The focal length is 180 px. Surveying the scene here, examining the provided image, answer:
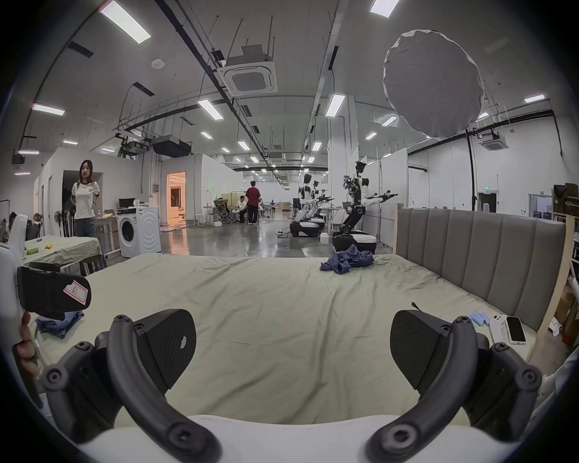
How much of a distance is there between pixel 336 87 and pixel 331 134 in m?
1.985

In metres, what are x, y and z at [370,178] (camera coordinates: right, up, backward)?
(1.931, 1.267, -3.803)

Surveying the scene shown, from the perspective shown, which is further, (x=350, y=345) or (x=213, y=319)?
(x=213, y=319)

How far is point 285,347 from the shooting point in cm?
37.5

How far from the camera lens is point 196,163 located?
267.05 inches

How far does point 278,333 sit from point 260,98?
316.29 inches

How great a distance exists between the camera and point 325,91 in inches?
209.53

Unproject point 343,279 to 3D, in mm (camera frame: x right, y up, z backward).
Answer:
(258, -230, -794)

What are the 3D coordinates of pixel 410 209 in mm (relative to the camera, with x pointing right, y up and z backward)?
(795, 146, -978)

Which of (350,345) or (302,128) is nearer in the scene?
(350,345)

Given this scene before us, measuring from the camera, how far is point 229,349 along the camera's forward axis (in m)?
0.354

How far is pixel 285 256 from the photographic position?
2879mm

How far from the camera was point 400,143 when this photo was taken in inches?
299.72

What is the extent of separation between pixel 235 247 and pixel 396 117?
30.036ft

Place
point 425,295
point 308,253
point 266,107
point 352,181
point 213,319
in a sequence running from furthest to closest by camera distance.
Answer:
point 266,107 → point 308,253 → point 352,181 → point 425,295 → point 213,319

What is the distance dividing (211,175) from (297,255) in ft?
21.641

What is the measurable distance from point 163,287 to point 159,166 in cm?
881.7

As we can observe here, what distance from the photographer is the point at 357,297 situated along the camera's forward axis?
610 millimetres

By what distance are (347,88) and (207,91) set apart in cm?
516.1

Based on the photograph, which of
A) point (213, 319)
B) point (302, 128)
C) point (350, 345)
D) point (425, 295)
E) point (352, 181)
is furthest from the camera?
point (302, 128)

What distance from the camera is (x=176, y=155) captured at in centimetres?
647.2

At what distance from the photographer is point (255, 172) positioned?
318.75 inches

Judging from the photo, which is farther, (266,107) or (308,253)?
(266,107)
